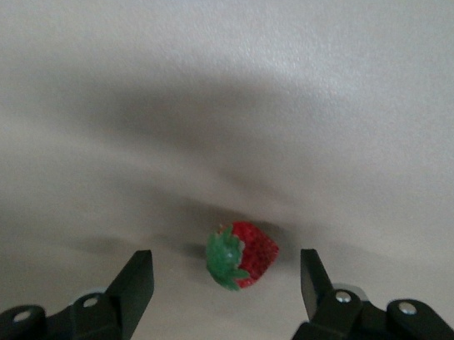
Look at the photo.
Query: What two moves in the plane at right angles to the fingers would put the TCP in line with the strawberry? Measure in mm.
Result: Right 7 mm, then up 10 mm
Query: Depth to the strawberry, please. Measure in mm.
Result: Roughly 149 mm
